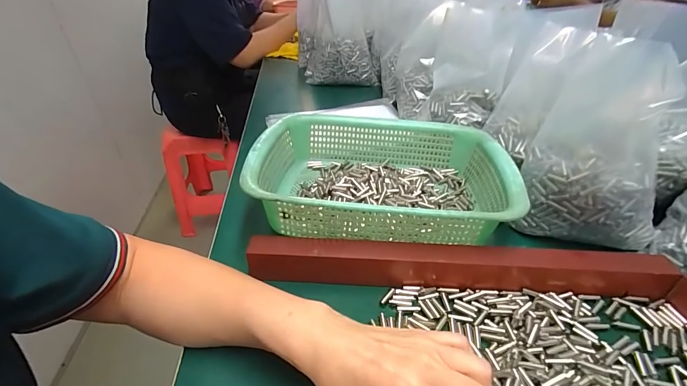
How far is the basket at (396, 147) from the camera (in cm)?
42.8
